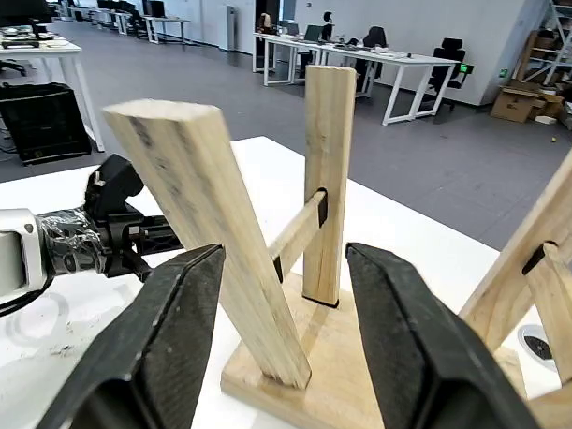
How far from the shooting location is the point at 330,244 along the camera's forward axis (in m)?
0.242

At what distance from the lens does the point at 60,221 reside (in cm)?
22.3

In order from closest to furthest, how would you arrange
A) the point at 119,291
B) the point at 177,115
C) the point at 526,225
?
the point at 177,115 → the point at 526,225 → the point at 119,291

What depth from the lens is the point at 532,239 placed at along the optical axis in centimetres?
16.5

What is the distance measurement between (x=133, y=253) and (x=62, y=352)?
0.116m

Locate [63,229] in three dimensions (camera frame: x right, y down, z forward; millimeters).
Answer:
(-172, 12, 221)

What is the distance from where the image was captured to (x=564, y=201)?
150 mm

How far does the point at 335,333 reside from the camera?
0.877 feet

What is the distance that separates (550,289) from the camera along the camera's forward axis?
144mm

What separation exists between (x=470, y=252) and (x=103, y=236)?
484 mm

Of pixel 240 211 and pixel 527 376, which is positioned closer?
pixel 240 211

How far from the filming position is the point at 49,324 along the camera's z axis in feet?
0.923

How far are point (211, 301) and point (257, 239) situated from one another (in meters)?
0.045

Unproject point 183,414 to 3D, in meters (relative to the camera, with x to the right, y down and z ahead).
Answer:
(-0.024, 0.047, 0.064)

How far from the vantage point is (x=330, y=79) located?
0.175 metres

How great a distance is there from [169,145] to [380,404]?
0.103m

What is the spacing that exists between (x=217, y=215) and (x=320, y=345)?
0.641 ft

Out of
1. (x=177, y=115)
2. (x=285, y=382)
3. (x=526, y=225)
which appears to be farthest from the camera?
(x=285, y=382)

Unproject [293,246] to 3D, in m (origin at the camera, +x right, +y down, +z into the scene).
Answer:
(0.005, 0.020, 0.176)

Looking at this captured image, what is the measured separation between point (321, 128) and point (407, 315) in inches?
6.21

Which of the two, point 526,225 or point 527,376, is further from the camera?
point 527,376

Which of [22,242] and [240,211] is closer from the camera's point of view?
[240,211]

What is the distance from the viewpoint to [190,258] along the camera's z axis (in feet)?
0.264
